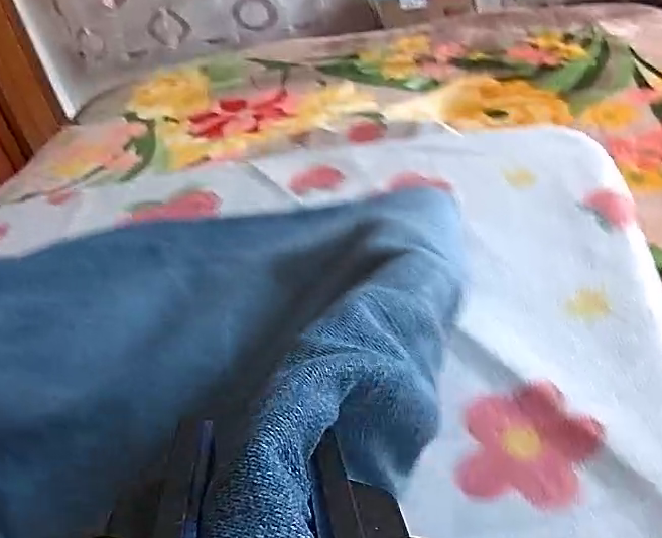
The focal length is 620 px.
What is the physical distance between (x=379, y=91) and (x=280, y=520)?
1.22 meters

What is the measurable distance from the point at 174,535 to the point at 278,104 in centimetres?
127.2

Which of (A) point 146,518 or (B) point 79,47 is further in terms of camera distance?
(B) point 79,47

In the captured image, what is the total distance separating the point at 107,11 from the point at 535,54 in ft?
5.27

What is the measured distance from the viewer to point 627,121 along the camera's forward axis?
3.029 ft

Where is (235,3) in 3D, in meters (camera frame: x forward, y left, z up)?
(2.100, 0.308, 0.918)

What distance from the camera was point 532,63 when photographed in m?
1.21

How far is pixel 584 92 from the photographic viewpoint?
1073 mm

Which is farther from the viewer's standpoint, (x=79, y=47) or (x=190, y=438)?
(x=79, y=47)

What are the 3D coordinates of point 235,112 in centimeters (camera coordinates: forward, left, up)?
(130.2, 19.1, 32.3)

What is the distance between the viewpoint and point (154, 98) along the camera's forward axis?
1.48m

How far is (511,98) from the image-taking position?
3.666ft

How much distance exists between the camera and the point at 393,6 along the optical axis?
184.6 cm

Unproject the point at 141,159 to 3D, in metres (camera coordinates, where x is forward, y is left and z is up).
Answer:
(1.228, 0.367, 0.217)

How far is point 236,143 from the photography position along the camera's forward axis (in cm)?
118.5

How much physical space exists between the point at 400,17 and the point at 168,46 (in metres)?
0.89

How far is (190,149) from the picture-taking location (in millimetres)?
1208

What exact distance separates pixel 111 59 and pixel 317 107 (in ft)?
4.56

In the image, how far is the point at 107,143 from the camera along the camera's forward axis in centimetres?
133.0

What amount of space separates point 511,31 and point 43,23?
1.76 metres
